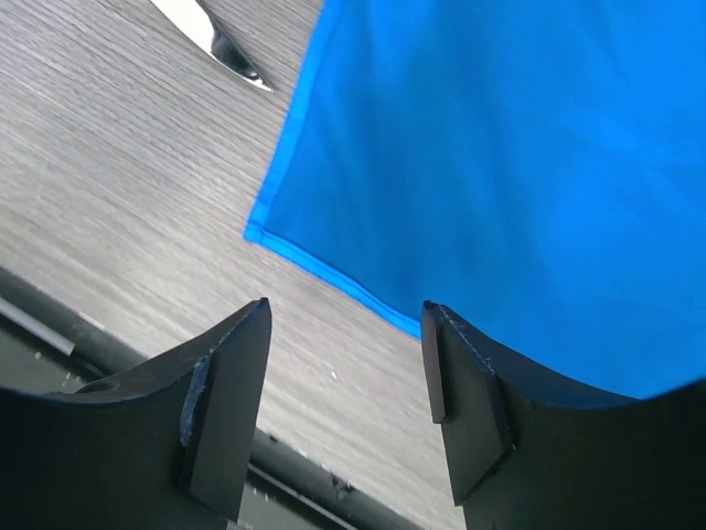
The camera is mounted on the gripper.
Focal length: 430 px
Work out how far left or right the bright blue napkin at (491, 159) is from the claw.
1: right by 6.4 cm
2: left by 6.4 cm
1
Where along the depth axis is the knife, counting from the camera?
1: 55.4 cm
2: 19.8 cm
3: 33.1 cm
2
what sideways move puts the gripper in line with the knife?
1: left by 5.8 cm
2: right by 5.8 cm
1
Depth estimate for the bright blue napkin, please.
1: 34.7 cm
2: 110.4 cm
3: 19.5 cm
4: 61.9 cm
3
